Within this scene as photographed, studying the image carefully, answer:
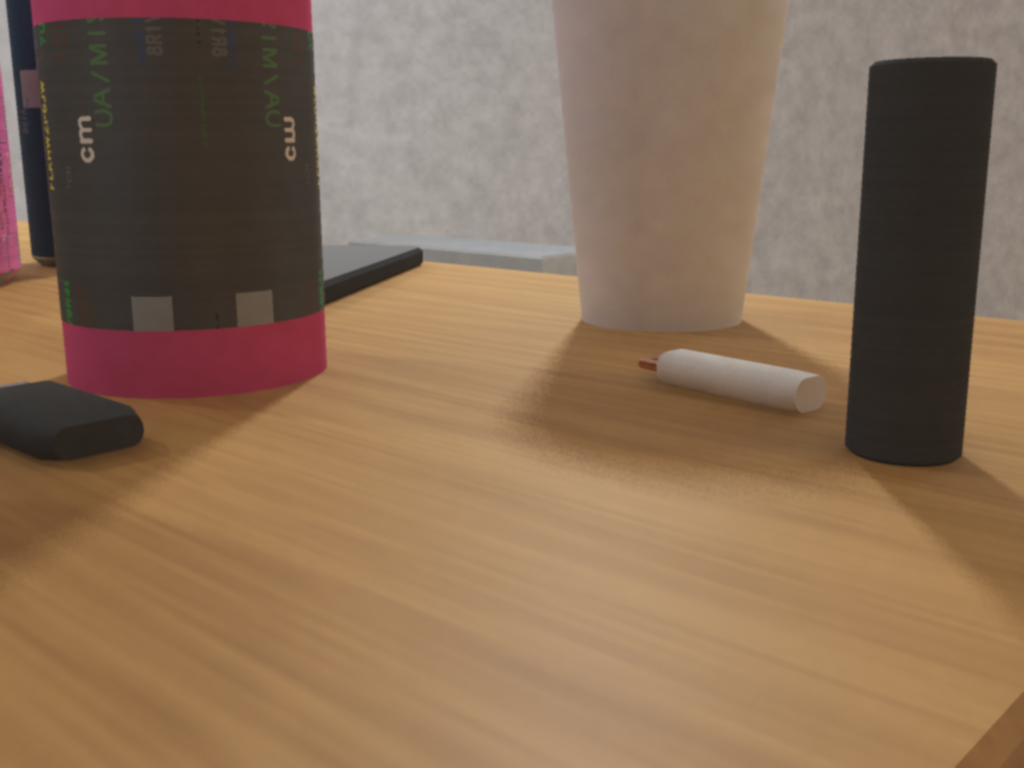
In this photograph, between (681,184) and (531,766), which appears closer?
(531,766)

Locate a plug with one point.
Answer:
(739, 379)

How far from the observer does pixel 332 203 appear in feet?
9.41

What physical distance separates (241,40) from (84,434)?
0.299 feet

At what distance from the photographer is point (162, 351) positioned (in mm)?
232

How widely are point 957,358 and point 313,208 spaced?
0.14 m

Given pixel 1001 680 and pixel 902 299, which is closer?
pixel 1001 680

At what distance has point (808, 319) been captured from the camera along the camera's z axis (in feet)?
1.10

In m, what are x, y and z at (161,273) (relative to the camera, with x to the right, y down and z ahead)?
(-0.075, -0.024, 0.228)

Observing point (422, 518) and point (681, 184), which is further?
point (681, 184)

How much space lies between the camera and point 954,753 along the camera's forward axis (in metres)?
0.10

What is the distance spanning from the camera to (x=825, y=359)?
0.896 feet

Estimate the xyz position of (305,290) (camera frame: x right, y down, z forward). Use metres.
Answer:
(-0.048, -0.022, 0.249)

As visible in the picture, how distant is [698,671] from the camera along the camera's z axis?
112 millimetres

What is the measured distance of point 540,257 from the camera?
1526 mm

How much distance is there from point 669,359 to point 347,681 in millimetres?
146

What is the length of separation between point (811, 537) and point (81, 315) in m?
0.17

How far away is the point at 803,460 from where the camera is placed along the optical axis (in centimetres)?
18.6
